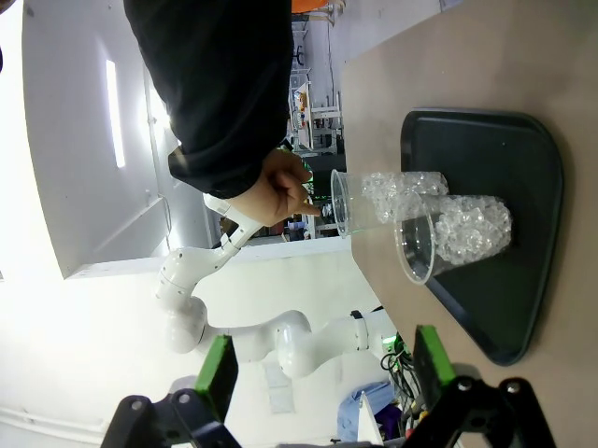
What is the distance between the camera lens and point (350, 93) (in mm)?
825

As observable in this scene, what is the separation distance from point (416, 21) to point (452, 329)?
2.110 metres

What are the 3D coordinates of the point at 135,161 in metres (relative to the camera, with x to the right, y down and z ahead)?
(-1.754, -0.788, 3.231)

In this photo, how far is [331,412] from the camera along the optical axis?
2442mm

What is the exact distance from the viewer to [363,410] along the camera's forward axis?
3.817 ft

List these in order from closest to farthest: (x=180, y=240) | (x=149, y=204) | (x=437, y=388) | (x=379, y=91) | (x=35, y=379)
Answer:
(x=437, y=388) < (x=379, y=91) < (x=35, y=379) < (x=149, y=204) < (x=180, y=240)

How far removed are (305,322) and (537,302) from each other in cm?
79.1

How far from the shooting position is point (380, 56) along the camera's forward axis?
0.573 metres

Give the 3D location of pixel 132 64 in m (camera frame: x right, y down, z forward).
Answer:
(-1.858, -1.886, 3.052)

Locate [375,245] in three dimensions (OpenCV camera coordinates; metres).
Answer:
(0.183, 0.026, 0.792)

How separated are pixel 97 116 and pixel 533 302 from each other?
313.4 centimetres

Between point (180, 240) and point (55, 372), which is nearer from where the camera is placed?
point (55, 372)

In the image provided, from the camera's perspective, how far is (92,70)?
7.467 ft

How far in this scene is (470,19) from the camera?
0.283 meters

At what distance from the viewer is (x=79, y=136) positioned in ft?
7.097

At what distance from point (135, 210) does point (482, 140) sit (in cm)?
340.5

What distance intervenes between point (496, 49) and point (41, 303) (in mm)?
2615

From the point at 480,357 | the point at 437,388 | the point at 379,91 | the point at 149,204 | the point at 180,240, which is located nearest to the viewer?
the point at 437,388

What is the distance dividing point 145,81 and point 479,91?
4.098 meters

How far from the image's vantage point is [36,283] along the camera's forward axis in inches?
69.41

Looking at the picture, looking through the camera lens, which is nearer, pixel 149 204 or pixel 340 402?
pixel 340 402

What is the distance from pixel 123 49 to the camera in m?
2.822

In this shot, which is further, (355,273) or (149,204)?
(149,204)
